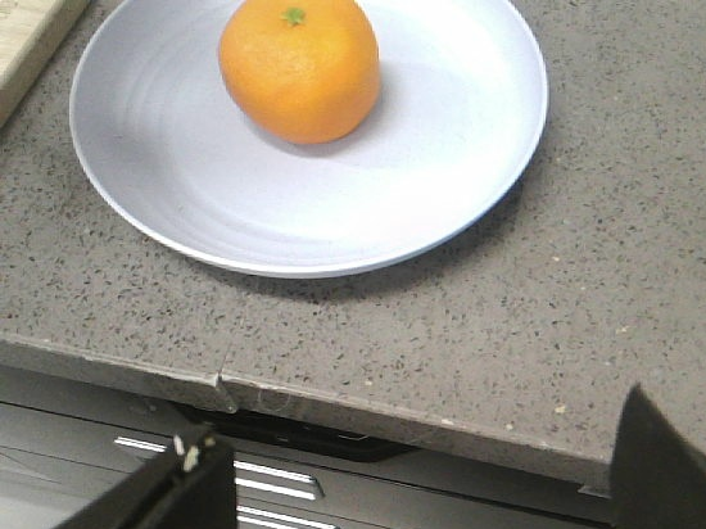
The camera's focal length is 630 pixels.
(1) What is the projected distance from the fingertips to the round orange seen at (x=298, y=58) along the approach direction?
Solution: Roughly 19.5 cm.
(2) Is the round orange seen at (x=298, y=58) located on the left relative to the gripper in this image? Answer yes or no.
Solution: Yes.
